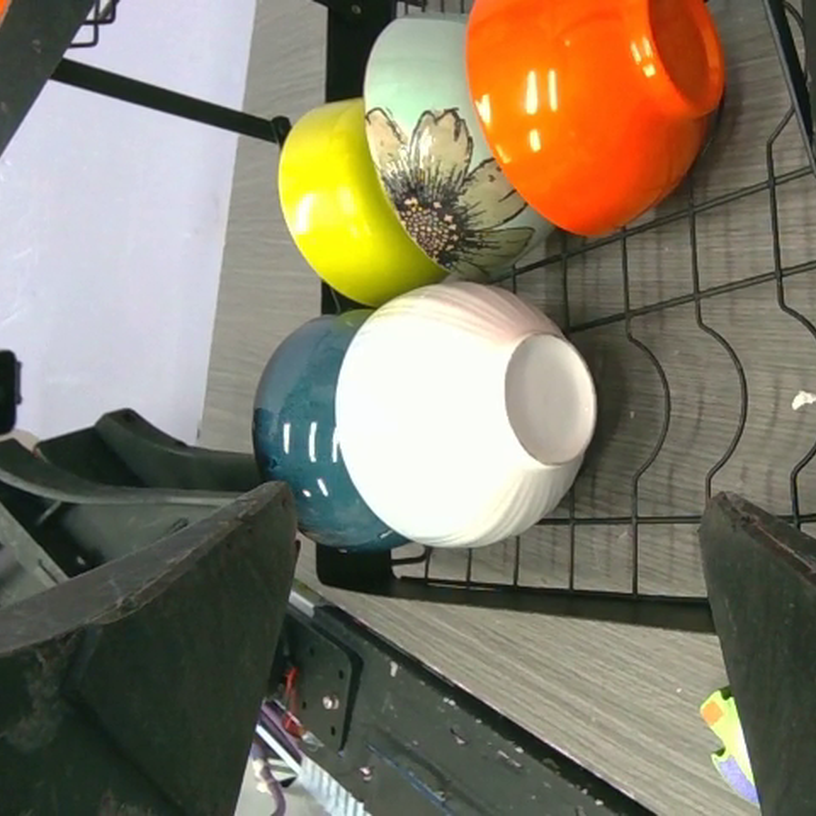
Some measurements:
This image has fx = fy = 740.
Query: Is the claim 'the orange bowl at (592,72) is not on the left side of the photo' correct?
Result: Yes
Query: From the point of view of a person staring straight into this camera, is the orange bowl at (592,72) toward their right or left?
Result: Left
